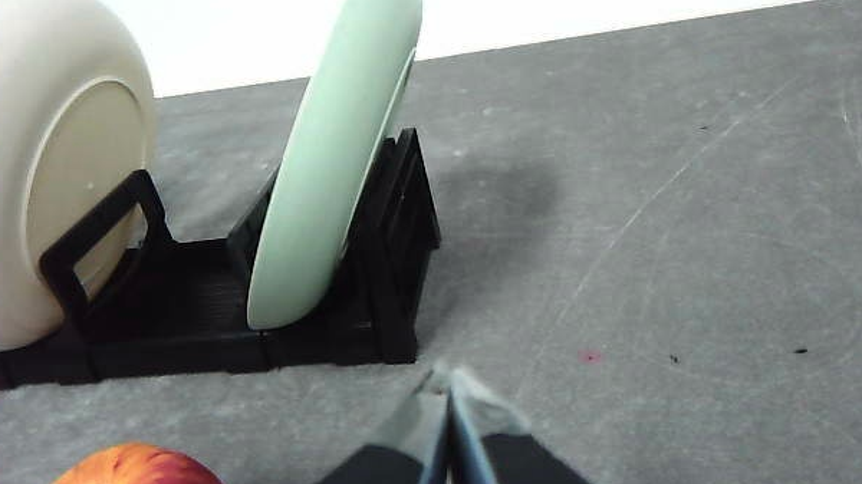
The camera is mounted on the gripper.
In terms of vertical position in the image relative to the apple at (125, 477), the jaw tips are further up.
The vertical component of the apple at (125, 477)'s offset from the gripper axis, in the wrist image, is 66 millimetres down.
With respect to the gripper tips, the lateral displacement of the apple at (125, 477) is 103 millimetres left.
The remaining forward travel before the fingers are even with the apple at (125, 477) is 52 millimetres.
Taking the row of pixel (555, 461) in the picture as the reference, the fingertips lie above it.
